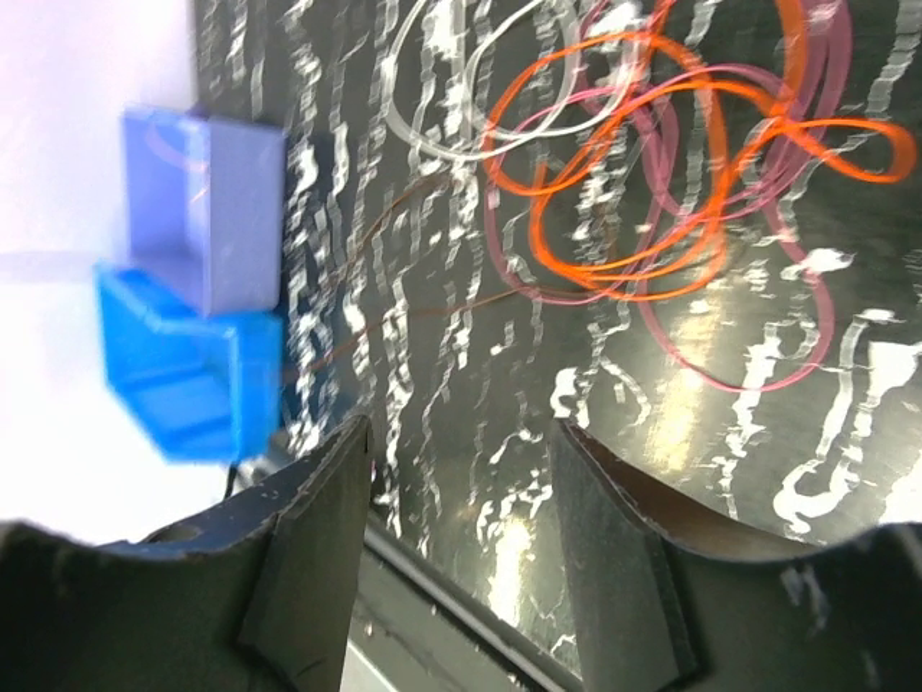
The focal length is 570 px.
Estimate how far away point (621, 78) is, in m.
0.280
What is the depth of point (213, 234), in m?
0.488
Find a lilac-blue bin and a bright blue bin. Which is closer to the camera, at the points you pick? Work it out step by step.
Lilac-blue bin: pixel (206, 176), depth ~ 46.9 cm
Bright blue bin: pixel (193, 375), depth ~ 70.3 cm
Depths: 46.9 < 70.3
Answer: lilac-blue bin
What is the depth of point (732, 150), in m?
0.250
